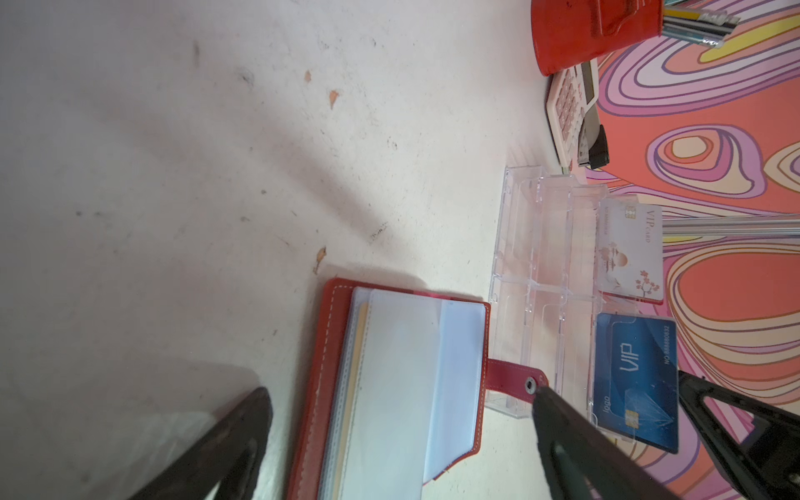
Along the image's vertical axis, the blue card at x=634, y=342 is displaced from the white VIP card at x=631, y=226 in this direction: down.
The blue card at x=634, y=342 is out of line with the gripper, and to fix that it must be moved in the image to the left.
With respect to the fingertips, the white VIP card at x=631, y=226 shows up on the right side of the frame.
